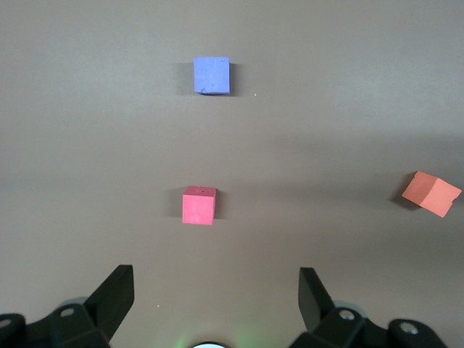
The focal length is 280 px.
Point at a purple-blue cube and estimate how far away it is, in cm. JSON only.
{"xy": [212, 76], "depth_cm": 48.5}
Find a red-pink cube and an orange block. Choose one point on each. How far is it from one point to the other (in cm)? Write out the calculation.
Red-pink cube: at (199, 205), depth ≈ 54.7 cm
Orange block: at (433, 193), depth ≈ 54.0 cm
Difference across the image ≈ 45.3 cm
Depth difference = 54.7 - 54.0 = 0.7 cm
Straight-line distance = √(difference across the image² + depth difference²) = √(45.3² + 0.7²) = 45.3 cm
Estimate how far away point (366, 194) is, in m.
0.60
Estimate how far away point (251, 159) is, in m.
0.58
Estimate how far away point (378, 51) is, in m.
0.53
